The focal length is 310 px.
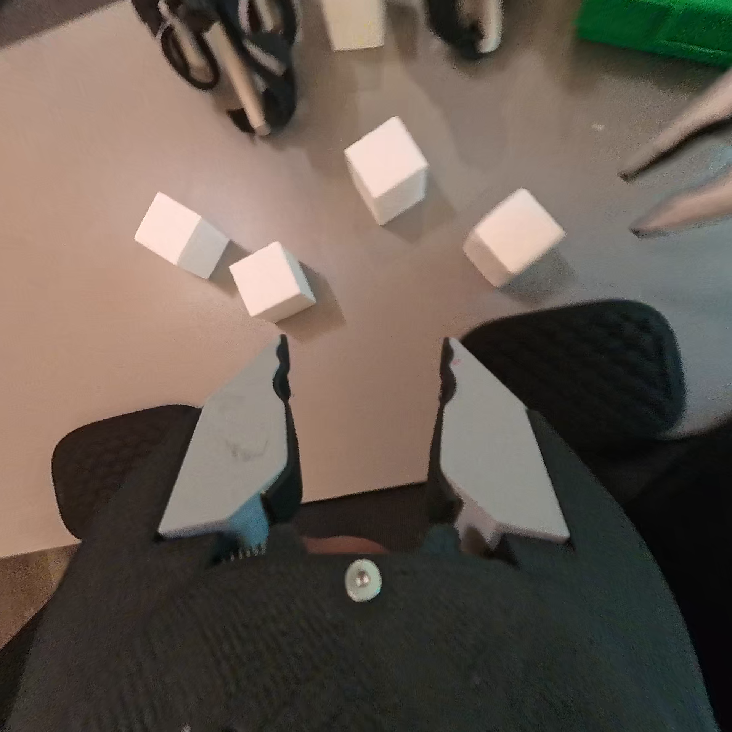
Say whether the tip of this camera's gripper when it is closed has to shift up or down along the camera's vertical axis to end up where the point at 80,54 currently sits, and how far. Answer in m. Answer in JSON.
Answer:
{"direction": "up", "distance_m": 0.327}

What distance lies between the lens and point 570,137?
0.279 meters

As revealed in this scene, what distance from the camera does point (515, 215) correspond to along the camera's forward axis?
0.239 metres

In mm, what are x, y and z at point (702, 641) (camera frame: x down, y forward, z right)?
(174, 194, 213)

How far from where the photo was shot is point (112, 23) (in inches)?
13.07

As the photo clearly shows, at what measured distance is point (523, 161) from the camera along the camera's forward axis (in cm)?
28.4

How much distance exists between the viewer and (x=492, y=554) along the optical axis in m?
0.064

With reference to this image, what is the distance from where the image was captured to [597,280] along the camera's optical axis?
27.7cm

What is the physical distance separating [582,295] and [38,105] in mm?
610

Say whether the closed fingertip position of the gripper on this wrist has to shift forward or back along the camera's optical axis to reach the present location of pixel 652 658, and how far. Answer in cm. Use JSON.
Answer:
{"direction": "back", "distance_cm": 10.7}

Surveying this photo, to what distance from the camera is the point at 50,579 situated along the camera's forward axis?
1.281 m

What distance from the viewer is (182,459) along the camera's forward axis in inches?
2.93

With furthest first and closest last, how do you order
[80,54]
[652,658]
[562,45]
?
[80,54] > [562,45] > [652,658]

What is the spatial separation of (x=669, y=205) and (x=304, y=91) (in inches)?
12.89

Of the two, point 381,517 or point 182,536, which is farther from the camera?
point 381,517

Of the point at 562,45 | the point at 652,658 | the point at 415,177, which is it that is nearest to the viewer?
the point at 652,658

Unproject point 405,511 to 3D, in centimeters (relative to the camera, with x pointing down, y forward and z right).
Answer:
(13.9, 29.5, 3.8)

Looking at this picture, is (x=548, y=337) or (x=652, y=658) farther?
(x=548, y=337)

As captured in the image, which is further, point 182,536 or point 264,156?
point 264,156

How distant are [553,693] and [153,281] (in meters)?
0.405

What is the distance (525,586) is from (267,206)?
354mm

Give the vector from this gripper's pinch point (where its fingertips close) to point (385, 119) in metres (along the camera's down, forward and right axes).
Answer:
(-0.225, 0.147, 0.019)

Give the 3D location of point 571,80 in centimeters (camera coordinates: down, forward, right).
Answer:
(-25.9, 27.8, 18.6)

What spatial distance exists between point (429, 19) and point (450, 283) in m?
0.227

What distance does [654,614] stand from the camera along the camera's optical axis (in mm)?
49

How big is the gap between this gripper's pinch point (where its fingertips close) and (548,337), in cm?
19.4

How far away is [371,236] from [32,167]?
392mm
